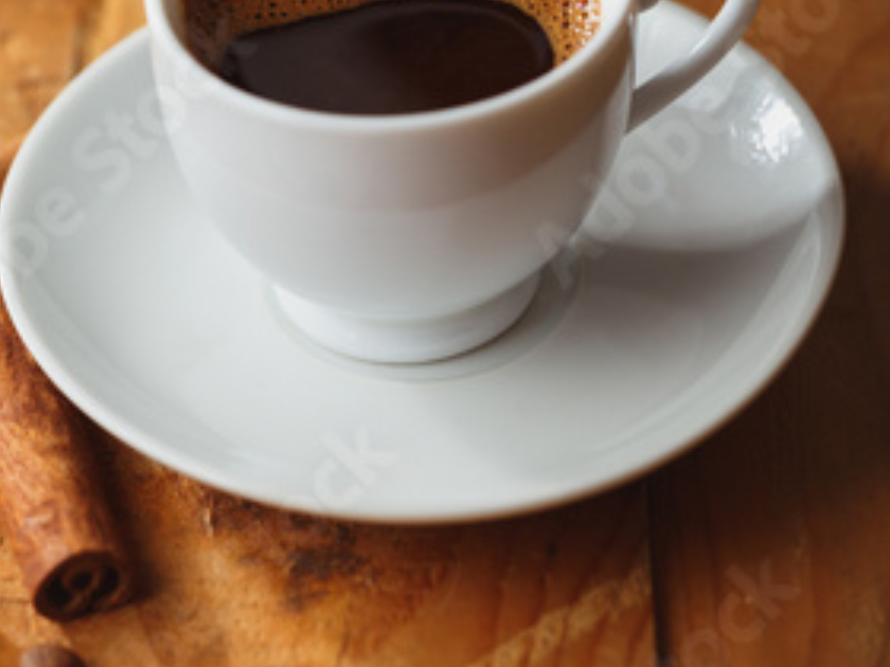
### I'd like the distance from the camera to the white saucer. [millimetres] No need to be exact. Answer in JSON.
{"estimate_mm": 446}

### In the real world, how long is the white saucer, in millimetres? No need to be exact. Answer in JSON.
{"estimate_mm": 129}

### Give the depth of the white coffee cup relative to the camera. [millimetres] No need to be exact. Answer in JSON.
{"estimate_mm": 425}

